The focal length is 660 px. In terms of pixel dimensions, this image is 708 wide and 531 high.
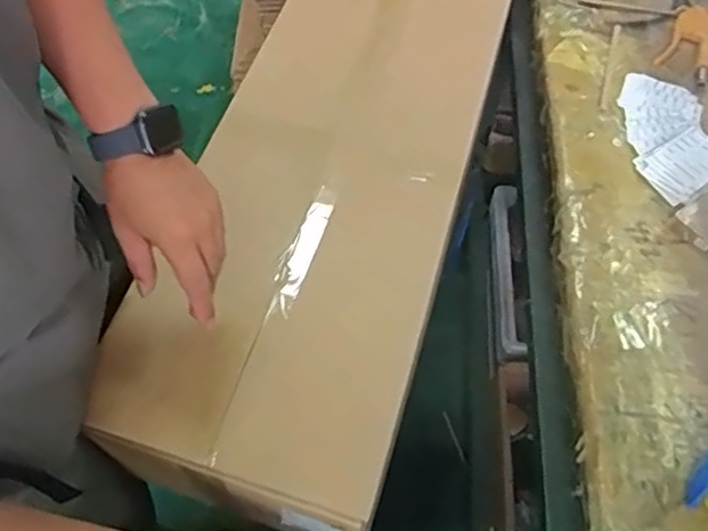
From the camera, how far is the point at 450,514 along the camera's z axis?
1321 millimetres

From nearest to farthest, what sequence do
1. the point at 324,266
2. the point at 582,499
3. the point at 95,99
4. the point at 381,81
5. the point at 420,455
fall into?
the point at 95,99 → the point at 582,499 → the point at 324,266 → the point at 381,81 → the point at 420,455

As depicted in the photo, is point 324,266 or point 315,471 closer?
point 315,471

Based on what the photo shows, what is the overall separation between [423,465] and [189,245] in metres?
1.01

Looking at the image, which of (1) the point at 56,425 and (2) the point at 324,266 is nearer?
(1) the point at 56,425

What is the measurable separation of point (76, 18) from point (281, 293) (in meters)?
0.33

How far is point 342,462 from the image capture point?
600 mm

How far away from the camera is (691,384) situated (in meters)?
0.64

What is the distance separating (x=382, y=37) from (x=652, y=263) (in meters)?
0.45

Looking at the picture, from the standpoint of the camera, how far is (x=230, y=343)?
649 millimetres

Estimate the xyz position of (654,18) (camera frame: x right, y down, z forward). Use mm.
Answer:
(400, -330, 885)

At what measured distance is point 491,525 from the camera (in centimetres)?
121.8

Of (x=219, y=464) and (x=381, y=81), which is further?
(x=381, y=81)

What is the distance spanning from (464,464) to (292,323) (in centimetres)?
84.5

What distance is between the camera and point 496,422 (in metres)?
1.33

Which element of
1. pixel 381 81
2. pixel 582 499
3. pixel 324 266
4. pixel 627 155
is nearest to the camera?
pixel 582 499

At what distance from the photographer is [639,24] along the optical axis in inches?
34.74

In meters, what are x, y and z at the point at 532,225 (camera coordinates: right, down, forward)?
(0.242, -0.056, 0.905)

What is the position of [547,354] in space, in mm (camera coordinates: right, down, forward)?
(233, 107, 813)

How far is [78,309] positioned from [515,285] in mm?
975

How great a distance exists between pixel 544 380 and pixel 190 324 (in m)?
0.42

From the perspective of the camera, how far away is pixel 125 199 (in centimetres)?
51.5

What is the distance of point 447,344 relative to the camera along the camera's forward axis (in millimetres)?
1521
